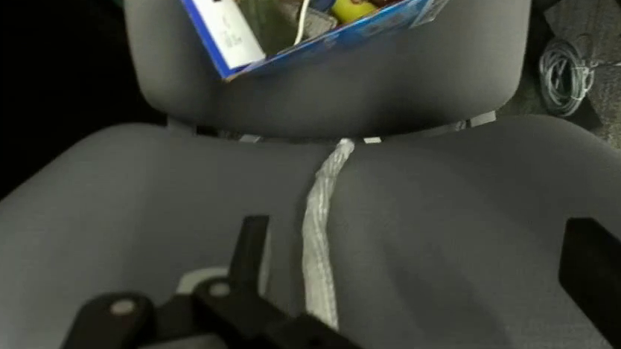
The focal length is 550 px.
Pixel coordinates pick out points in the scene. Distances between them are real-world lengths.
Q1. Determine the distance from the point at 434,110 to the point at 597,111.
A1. 697 millimetres

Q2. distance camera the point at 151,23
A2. 683 millimetres

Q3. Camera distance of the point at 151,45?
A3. 686 millimetres

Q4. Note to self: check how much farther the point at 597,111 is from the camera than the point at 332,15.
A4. 538 millimetres

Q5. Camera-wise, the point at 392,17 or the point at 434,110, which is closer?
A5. The point at 392,17

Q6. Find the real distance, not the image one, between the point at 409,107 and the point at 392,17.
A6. 190 millimetres

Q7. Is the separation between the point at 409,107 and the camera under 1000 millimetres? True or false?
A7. True

